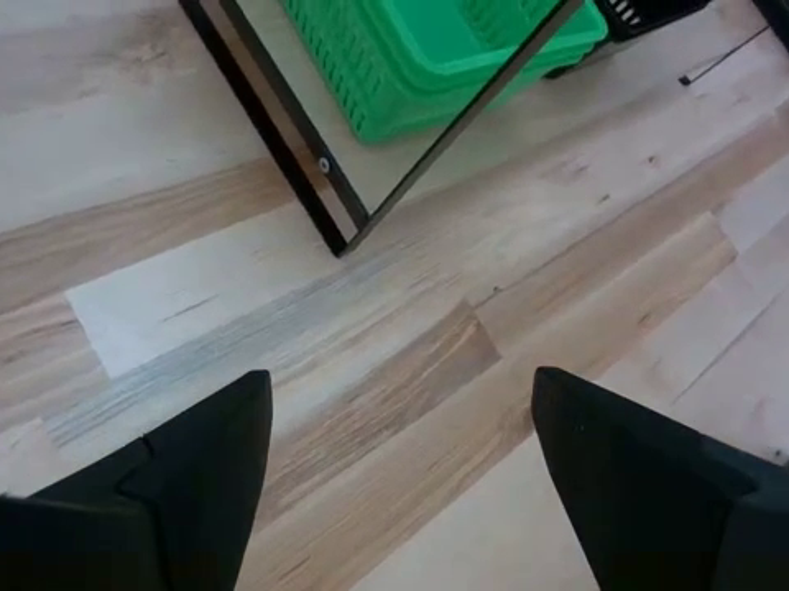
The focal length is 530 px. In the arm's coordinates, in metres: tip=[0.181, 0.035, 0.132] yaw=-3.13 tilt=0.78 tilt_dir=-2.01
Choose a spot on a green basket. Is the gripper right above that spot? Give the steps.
Green basket: at (405, 56)
Spot straight below the gripper: (244, 445)
Error right in the image ≈ 0.026 m
Error up in the image ≈ 0.132 m
Image right, in the arm's axes = (cos(yaw), sin(yaw)) = (cos(-3.13), sin(-3.13)) = (-1.000, -0.012)
Image up, in the arm's axes = (-sin(yaw), cos(yaw)) = (0.012, -1.000)
Move = error right * image right + error up * image up = 0.026 * (-1.000, -0.012) + 0.132 * (0.012, -1.000) = (-0.024, -0.132) m
Goal = tip + move = (0.181, 0.035) + (-0.024, -0.132) = (0.157, -0.097) m
Distance to move = sqrt((-0.024)^2 + (-0.132)^2) = 0.134 m
Lined up (within 0.02 m)? 0.134 >= 0.02, so no
